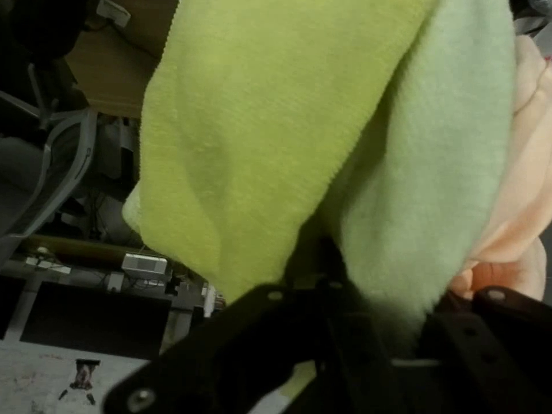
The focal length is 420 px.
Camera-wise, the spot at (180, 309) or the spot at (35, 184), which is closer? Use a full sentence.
When the spot at (180, 309) and the spot at (35, 184) are compared by distance to the camera, the closer is the spot at (35, 184).
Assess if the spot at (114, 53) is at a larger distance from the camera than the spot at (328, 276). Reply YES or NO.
YES
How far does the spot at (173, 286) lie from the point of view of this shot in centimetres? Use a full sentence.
From the viewpoint of this photo, the spot at (173, 286) is 284 centimeters away.
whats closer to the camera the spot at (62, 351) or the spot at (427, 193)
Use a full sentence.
Comparing the spot at (62, 351) with the spot at (427, 193), the nearer to the camera is the spot at (427, 193).
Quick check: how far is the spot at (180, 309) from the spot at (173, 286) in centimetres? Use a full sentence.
The Euclidean distance from the spot at (180, 309) to the spot at (173, 286) measures 17 centimeters.
